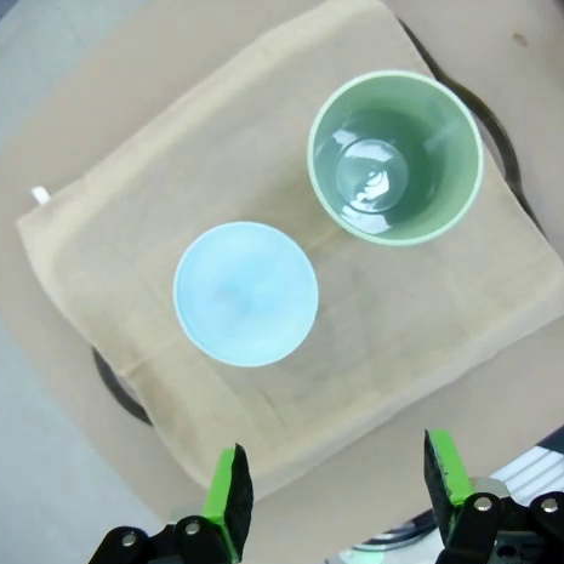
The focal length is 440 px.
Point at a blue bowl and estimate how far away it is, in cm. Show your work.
Position in the image: (246, 292)
Edges: (246, 222), (246, 366)
Span in pixels = 366 − 222 = 144 px
True span ≈ 11.2 cm
Distance = focal length × true span ÷ span in pixels = 440 × 11.2 ÷ 144 = 34.2 cm
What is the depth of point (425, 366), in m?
0.392
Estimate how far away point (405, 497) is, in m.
0.442
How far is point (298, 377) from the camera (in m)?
0.384
